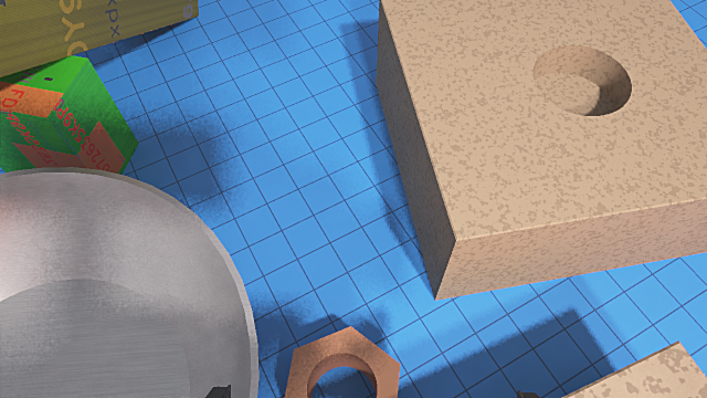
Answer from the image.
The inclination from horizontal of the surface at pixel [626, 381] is 0 deg.
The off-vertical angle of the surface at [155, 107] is 90 deg.
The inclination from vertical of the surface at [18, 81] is 90 deg.
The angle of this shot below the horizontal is 59 deg.
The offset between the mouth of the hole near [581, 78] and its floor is 1.6 centimeters.
